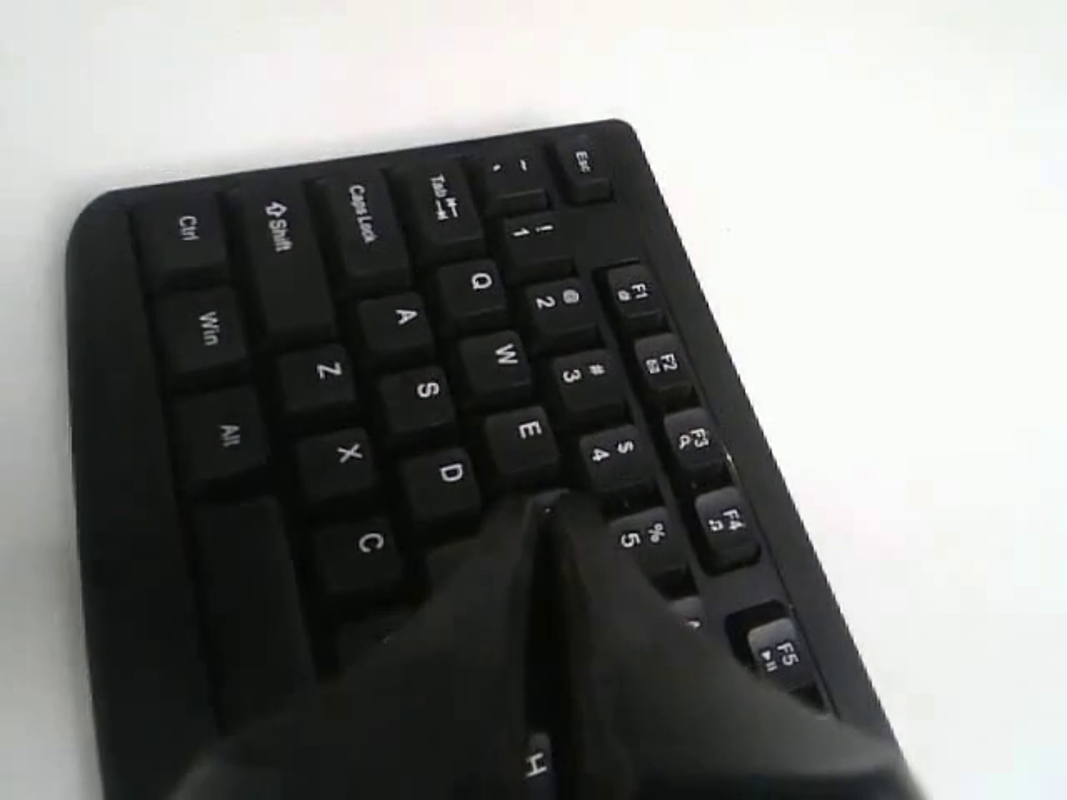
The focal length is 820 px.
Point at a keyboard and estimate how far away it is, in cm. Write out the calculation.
Position in the image: (330, 354)
Endpoints: (77, 485), (758, 428)
Apparent size = √((758 - 77)² + (485 - 428)²) = 683 px
Real size ≈ 14.4 cm
Depth = focal length × real size / apparent size = 820 × 14.4 / 683 = 17.3 cm
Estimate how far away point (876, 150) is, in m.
0.26
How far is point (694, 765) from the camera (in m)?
0.05
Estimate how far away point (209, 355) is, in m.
0.17
